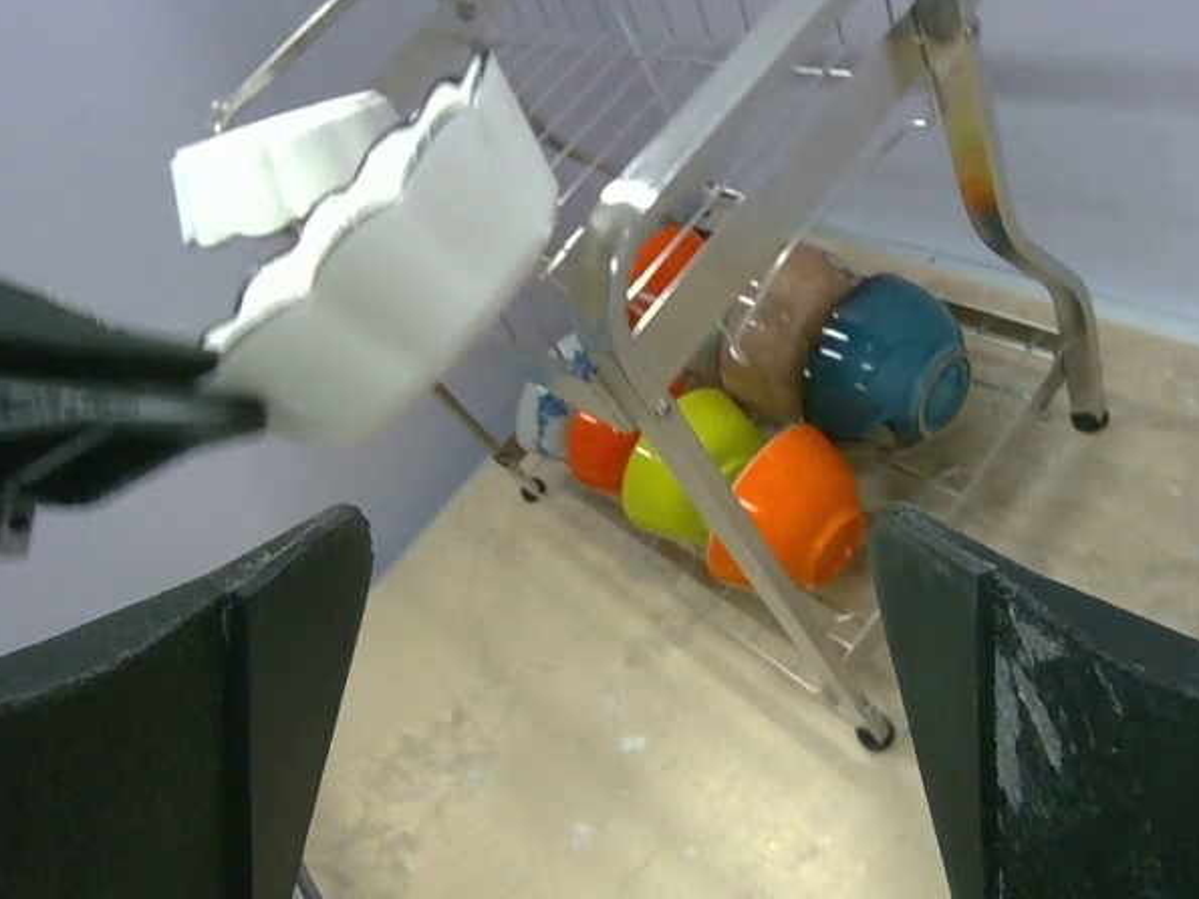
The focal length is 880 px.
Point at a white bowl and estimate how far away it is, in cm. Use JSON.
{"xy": [365, 309], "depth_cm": 21.9}
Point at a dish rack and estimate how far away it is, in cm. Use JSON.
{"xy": [786, 53], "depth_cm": 27.2}
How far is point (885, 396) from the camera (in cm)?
53.9
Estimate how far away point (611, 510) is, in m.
0.756
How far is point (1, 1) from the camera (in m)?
0.542
